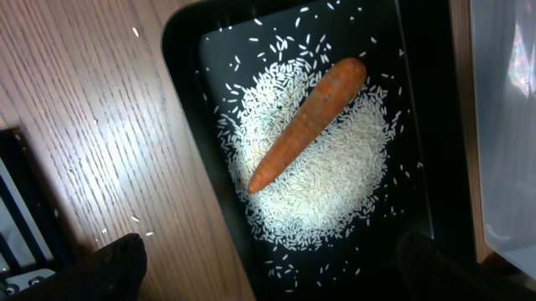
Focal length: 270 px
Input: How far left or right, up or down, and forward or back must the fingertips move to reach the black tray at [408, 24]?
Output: Right: 0.108 m / up: 0.068 m / forward: 0.162 m.
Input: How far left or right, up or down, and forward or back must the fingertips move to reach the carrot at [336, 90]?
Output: Right: 0.048 m / up: 0.026 m / forward: 0.122 m.
